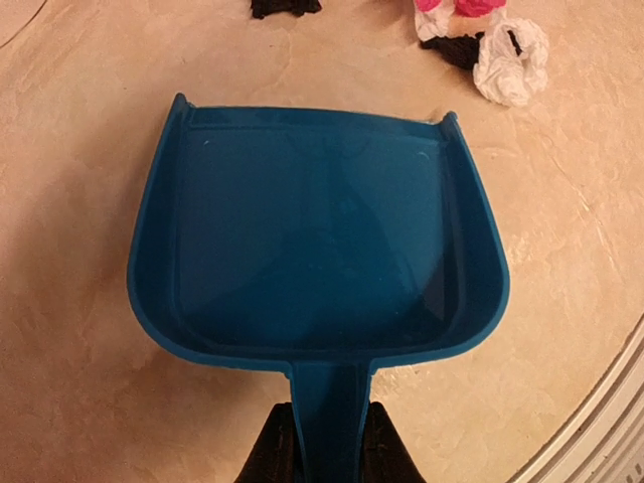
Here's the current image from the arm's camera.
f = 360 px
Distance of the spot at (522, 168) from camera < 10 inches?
yes
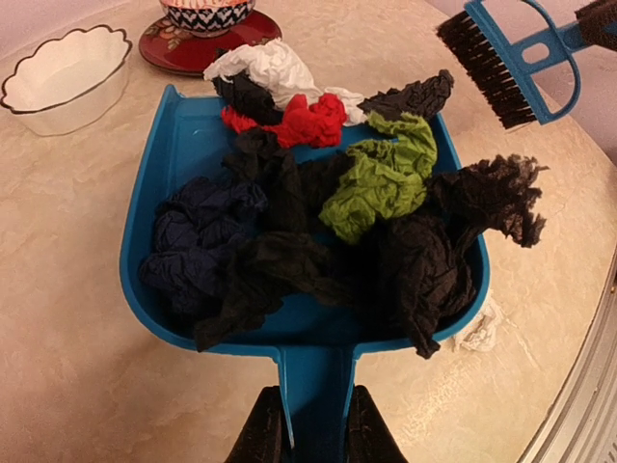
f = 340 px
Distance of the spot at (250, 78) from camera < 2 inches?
no
